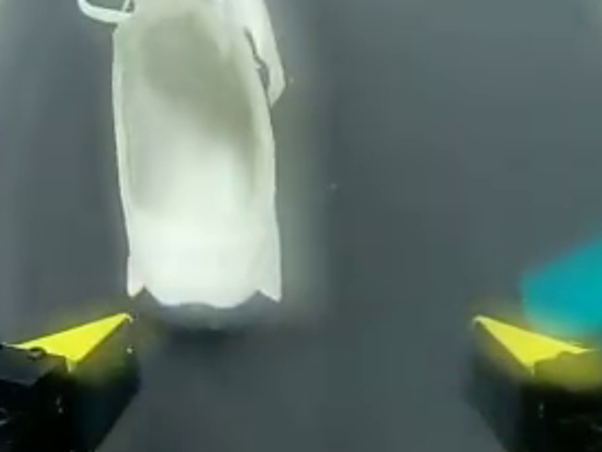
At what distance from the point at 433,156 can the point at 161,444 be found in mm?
270

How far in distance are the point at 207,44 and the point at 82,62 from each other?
0.618 ft

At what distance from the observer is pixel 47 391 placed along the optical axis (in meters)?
0.071

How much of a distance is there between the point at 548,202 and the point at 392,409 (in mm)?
201

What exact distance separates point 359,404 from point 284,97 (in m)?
0.219

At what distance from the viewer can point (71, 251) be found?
0.274 meters

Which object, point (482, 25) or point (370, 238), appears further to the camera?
point (482, 25)

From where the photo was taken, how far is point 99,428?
0.306 ft

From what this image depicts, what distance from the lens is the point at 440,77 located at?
0.359m

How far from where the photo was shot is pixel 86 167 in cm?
29.4

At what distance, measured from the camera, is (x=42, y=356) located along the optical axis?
7.8 cm

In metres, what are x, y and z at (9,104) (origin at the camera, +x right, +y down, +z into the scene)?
(-0.227, -0.086, 0.300)

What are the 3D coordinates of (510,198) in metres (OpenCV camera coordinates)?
(0.160, -0.017, 0.329)

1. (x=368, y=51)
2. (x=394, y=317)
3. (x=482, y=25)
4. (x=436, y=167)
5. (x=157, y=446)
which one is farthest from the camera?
(x=482, y=25)

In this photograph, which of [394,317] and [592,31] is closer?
[394,317]

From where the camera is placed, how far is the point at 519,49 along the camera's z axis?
0.388 metres

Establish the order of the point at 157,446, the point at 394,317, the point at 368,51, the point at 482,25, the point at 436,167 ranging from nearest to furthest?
the point at 157,446
the point at 394,317
the point at 436,167
the point at 368,51
the point at 482,25

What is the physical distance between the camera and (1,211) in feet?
0.900

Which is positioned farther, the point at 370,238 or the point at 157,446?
the point at 370,238

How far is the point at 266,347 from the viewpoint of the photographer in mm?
273

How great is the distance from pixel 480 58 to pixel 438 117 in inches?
3.49

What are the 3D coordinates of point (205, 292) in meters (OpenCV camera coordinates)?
(-0.042, 0.030, 0.200)

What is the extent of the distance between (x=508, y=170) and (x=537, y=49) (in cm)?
15.7
